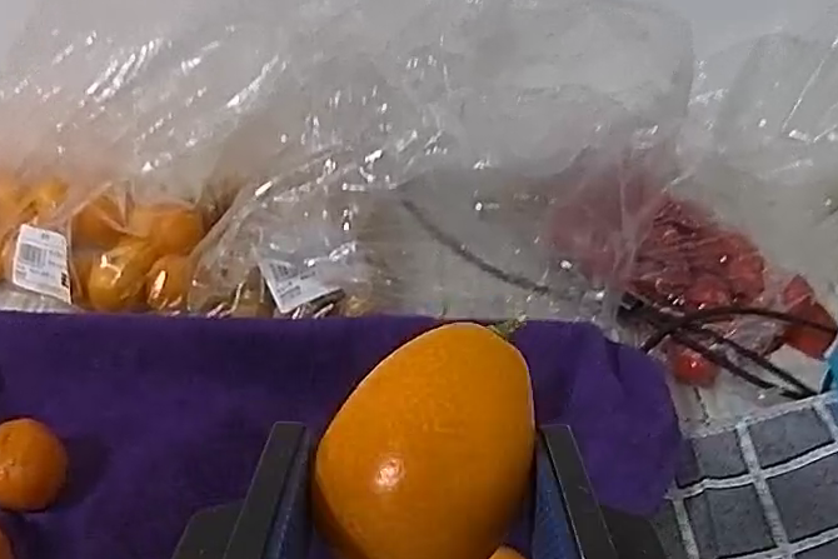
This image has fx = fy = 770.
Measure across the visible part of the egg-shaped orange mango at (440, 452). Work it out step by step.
Physical size ≈ 3.9 cm
Edge pixels: (338, 555), (527, 366)
Size in the image = √((527 − 338)² + (555 − 366)²) = 267 px
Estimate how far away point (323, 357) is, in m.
0.346
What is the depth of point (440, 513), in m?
0.098
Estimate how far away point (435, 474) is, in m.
0.099
